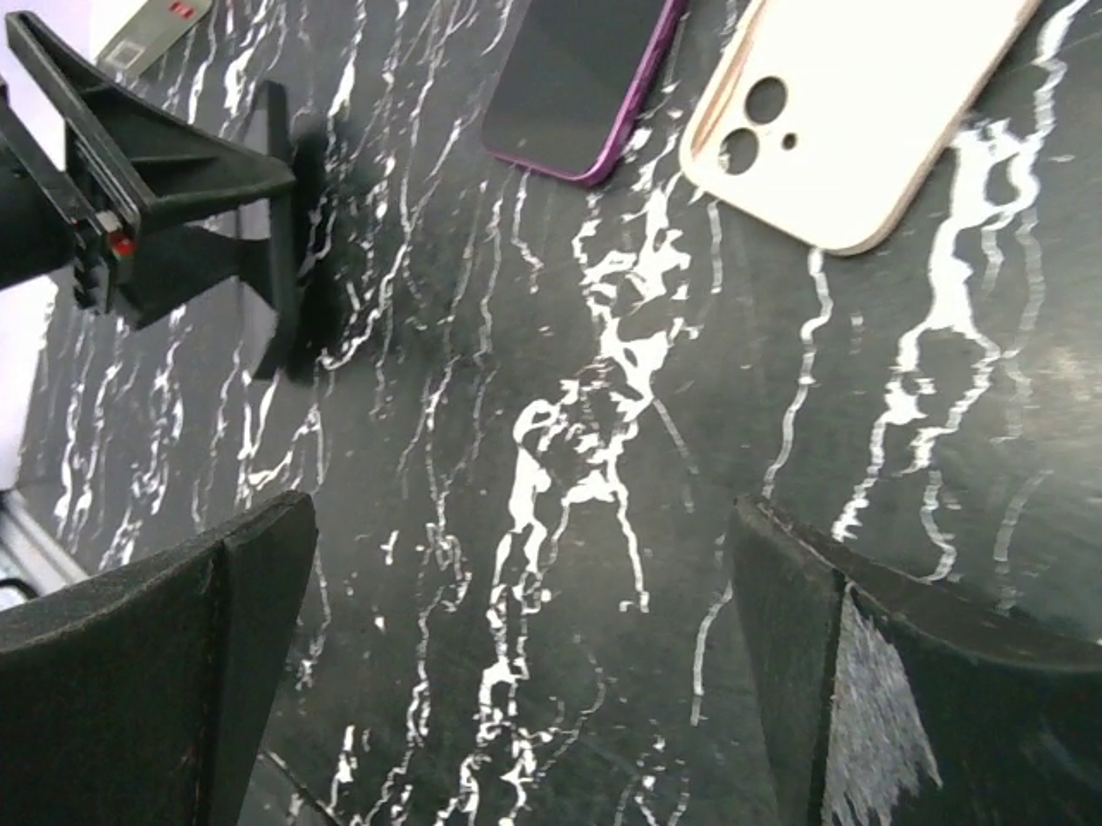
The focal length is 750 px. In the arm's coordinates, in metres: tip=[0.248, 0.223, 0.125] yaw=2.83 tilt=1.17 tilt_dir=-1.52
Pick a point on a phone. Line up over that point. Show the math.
Phone: at (577, 76)
Spot straight below the gripper: (753, 520)
Error right in the picture ≈ -0.056 m
Error up in the picture ≈ 0.170 m
Picture right, in the arm's axes = (cos(yaw), sin(yaw)) = (cos(2.83), sin(2.83)) = (-0.952, 0.307)
Picture up, in the arm's axes = (-sin(yaw), cos(yaw)) = (-0.307, -0.952)
Move = error right · picture right + error up · picture up = -0.056 · (-0.952, 0.307) + 0.170 · (-0.307, -0.952) = (0.001, -0.179) m
Goal = tip + move = (0.248, 0.223) + (0.001, -0.179) = (0.249, 0.044) m
Length of the move = √(0.001² + (-0.179)²) = 0.179 m
Lined up already (within 0.02 m)? 0.179 ≥ 0.02, so no
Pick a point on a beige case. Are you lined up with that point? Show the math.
Beige case: at (880, 64)
Spot straight below the gripper: (753, 520)
Error right in the picture ≈ 0.051 m
Error up in the picture ≈ 0.132 m
Picture right, in the arm's axes = (cos(yaw), sin(yaw)) = (cos(2.83), sin(2.83)) = (-0.952, 0.307)
Picture up, in the arm's axes = (-sin(yaw), cos(yaw)) = (-0.307, -0.952)
Move = error right · picture right + error up · picture up = 0.051 · (-0.952, 0.307) + 0.132 · (-0.307, -0.952) = (-0.089, -0.110) m
Goal = tip + move = (0.248, 0.223) + (-0.089, -0.110) = (0.159, 0.113) m
Length of the move = √((-0.089)² + (-0.110)²) = 0.141 m
Lined up (within 0.02 m)? 0.141 ≥ 0.02, so no
